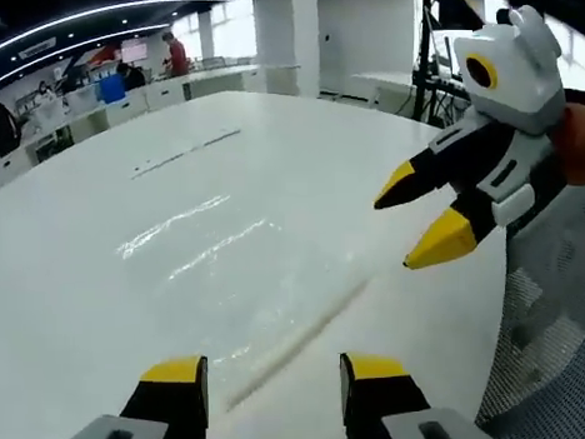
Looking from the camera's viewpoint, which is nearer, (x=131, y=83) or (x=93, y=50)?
(x=131, y=83)

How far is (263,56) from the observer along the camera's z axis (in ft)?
13.74

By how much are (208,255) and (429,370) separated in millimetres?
236

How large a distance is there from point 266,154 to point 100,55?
7.03 metres

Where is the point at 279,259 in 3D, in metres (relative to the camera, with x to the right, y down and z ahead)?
(-0.013, 0.040, 0.264)

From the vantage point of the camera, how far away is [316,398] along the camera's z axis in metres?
0.15

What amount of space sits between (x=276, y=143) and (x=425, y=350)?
464 millimetres

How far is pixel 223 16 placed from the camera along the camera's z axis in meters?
4.50

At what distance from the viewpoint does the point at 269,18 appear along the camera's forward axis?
364.2cm

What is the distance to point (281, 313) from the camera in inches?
8.34

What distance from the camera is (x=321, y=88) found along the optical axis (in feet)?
16.19

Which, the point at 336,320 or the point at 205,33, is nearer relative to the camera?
the point at 336,320

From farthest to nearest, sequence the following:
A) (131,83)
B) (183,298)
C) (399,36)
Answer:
(399,36) > (131,83) > (183,298)

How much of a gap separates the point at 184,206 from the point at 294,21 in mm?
4437

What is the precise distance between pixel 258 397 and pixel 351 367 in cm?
10.2

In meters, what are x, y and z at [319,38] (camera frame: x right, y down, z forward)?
(0.609, -3.601, 4.367)

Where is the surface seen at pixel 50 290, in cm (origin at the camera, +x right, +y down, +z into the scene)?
(-28.7, 8.0, 20.9)

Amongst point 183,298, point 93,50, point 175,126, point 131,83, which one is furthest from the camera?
point 93,50

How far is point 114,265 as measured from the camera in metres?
0.25

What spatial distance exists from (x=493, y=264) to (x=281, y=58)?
15.336 feet

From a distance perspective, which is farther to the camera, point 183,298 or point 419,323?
point 183,298

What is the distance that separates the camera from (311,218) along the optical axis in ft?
1.05

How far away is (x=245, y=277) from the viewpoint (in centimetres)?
24.5
